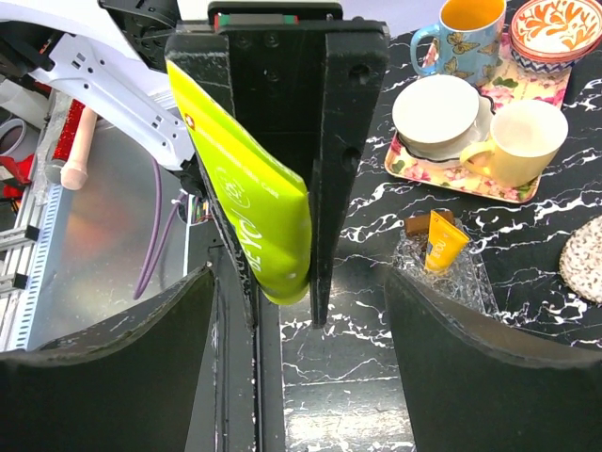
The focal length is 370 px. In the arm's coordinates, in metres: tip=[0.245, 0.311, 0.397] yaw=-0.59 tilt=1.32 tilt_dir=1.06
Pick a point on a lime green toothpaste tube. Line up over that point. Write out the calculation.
Lime green toothpaste tube: pixel (261, 195)
Spot straight below the gripper: (300, 278)
Error right in the image ≈ 0.010 m (measured parallel to the ground, though from here the point appears left of the landing spot)
Error up in the image ≈ 0.002 m
Image right, in the arm's axes = (cos(yaw), sin(yaw)) = (cos(-0.59), sin(-0.59)) = (0.831, -0.556)
Image up, in the arm's axes = (-sin(yaw), cos(yaw)) = (0.556, 0.831)
Move = error right · image right + error up · image up = 0.010 · (0.831, -0.556) + 0.002 · (0.556, 0.831) = (0.009, -0.004) m
New position = tip + move = (0.245, 0.311) + (0.009, -0.004) = (0.254, 0.307) m
Length of the move = √(0.009² + (-0.004)²) = 0.010 m
Already lined up (within 0.02 m)? 0.010 < 0.02, so yes
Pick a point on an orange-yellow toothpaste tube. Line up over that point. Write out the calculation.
Orange-yellow toothpaste tube: pixel (448, 240)
Spot straight below the gripper: (300, 278)
Error right in the image ≈ 0.085 m
Error up in the image ≈ 0.105 m
Image right, in the arm's axes = (cos(yaw), sin(yaw)) = (cos(-0.59), sin(-0.59)) = (0.831, -0.556)
Image up, in the arm's axes = (-sin(yaw), cos(yaw)) = (0.556, 0.831)
Move = error right · image right + error up · image up = 0.085 · (0.831, -0.556) + 0.105 · (0.556, 0.831) = (0.129, 0.040) m
New position = tip + move = (0.245, 0.311) + (0.129, 0.040) = (0.374, 0.351) m
Length of the move = √(0.129² + 0.040²) = 0.135 m
Already lined up (within 0.02 m)? 0.135 ≥ 0.02, so no
